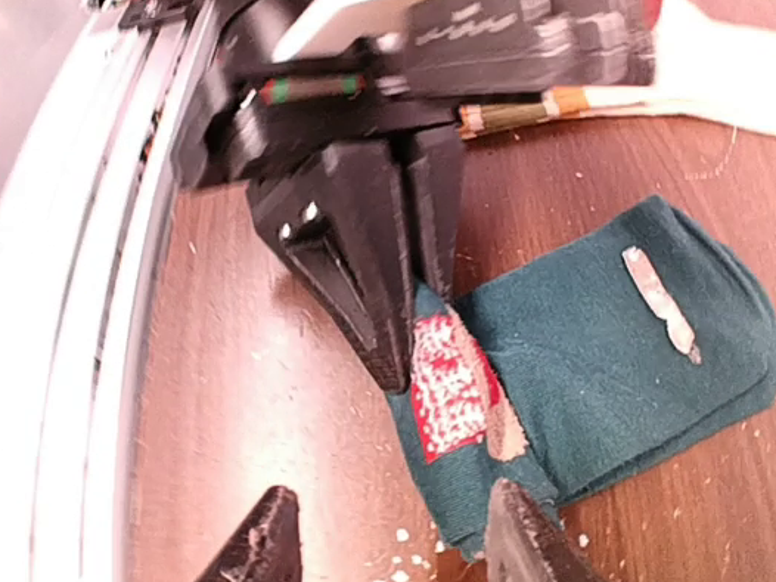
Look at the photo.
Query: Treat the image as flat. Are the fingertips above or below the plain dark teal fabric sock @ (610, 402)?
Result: Below.
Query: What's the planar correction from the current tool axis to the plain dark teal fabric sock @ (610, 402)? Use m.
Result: 0.072 m to the right, 0.021 m down.
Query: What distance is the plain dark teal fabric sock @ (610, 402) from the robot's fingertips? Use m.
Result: Approximately 0.092 m.
